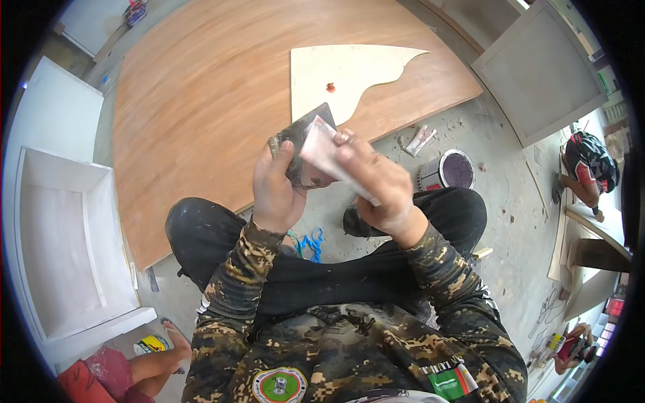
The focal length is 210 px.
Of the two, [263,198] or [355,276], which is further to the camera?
[355,276]

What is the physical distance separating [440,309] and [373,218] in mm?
241

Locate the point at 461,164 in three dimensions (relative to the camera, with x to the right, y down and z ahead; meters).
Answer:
(0.534, -0.135, 0.655)

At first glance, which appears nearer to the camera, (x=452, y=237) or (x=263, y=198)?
(x=263, y=198)

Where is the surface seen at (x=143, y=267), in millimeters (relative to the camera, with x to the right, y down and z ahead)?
(-825, 314, 658)

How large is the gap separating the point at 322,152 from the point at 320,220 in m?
0.605

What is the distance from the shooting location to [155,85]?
2.338ft

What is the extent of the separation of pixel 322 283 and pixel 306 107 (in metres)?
0.608

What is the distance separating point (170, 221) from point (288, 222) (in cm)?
24.5

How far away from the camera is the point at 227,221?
0.389m

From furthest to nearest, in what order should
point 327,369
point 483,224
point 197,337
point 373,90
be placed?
point 373,90 → point 483,224 → point 197,337 → point 327,369

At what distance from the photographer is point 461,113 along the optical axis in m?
0.788

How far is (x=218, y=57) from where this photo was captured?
0.713 metres

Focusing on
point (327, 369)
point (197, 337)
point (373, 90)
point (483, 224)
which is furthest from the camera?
point (373, 90)

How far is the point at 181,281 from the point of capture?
802 mm

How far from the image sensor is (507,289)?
2.269 ft

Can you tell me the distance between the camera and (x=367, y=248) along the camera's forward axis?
2.573 feet

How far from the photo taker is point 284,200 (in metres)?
0.266

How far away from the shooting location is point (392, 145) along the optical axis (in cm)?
80.2

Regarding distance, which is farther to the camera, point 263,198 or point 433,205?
point 433,205

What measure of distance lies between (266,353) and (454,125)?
1.069m

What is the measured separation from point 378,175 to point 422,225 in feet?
0.451

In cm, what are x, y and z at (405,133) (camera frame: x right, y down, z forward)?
(36.2, -28.7, 80.5)
